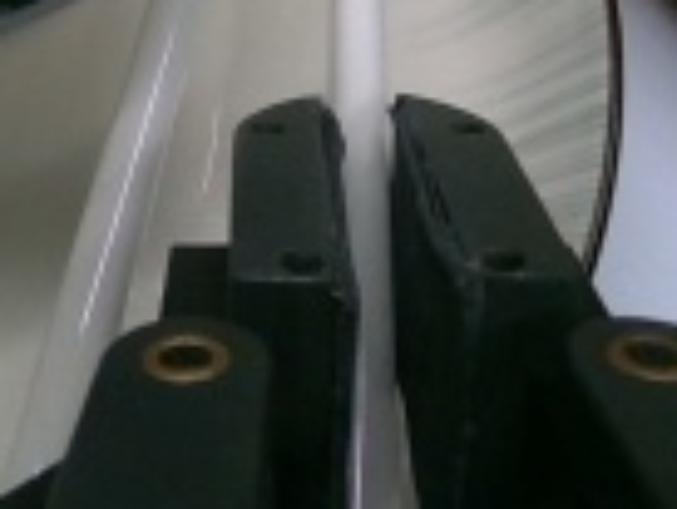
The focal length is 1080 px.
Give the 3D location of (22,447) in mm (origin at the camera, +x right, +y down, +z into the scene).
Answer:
(-34, 20, 115)

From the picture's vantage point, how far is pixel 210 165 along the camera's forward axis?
12.9 cm

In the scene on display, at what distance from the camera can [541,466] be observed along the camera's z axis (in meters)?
0.079

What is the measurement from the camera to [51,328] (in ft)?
0.415

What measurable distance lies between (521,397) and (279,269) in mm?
19

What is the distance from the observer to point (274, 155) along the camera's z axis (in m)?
0.092

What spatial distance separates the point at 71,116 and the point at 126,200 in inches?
0.69

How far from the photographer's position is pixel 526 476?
0.261 feet

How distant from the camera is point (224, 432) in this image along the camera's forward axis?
0.211 ft

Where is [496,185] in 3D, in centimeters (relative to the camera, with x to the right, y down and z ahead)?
(1.2, -0.6, 8.7)

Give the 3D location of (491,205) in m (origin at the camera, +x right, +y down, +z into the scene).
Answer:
(0.012, -0.004, 0.084)

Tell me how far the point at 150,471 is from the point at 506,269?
0.101 feet

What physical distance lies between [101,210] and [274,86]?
28mm

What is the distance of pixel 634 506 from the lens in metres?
0.064

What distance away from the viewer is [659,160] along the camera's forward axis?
153 millimetres

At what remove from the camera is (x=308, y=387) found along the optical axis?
0.078m

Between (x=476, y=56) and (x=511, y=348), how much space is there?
6.9 cm
